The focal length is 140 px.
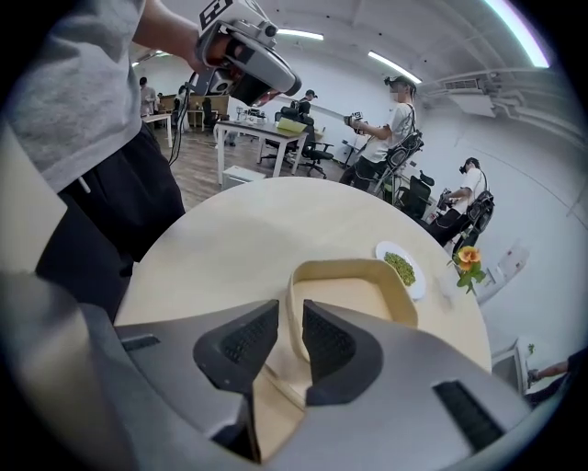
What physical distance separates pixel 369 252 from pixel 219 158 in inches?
68.45

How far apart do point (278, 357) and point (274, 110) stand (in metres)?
4.825

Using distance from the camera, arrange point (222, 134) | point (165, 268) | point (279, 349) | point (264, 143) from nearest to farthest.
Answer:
point (279, 349) < point (165, 268) < point (222, 134) < point (264, 143)

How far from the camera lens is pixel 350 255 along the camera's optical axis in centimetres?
26.7

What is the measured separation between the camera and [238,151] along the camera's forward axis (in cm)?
271.6

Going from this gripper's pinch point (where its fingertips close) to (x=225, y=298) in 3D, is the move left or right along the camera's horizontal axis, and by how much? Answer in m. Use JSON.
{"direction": "left", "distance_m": 0.079}

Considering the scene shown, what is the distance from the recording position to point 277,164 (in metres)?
1.337

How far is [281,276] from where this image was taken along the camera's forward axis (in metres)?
0.200

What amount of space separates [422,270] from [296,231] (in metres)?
0.360

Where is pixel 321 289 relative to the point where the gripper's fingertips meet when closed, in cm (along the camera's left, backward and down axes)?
(-4.5, -8.2, 2.5)

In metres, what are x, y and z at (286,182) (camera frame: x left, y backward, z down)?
(0.025, -0.430, -0.167)

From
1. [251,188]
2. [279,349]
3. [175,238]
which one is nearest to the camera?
[279,349]

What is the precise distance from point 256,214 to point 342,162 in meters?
4.739

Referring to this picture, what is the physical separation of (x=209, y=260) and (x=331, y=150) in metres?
4.739

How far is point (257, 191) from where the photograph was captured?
13.77 inches

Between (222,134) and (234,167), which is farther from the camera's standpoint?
(234,167)

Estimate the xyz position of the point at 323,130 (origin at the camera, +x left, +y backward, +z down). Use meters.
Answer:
(-0.887, -3.532, -3.112)

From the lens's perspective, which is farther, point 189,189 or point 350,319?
point 189,189

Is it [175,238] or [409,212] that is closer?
[175,238]

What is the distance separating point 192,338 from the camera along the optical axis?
43mm

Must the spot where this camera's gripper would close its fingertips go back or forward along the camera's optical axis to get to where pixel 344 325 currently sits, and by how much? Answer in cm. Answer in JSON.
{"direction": "back", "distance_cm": 3.6}

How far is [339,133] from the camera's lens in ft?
11.586

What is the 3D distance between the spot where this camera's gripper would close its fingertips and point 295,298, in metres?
0.074

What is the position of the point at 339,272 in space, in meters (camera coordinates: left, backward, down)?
(-0.066, -0.194, 0.056)

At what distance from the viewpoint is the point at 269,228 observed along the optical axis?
0.265m

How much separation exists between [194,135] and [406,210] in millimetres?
5402

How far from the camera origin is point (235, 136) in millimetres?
3178
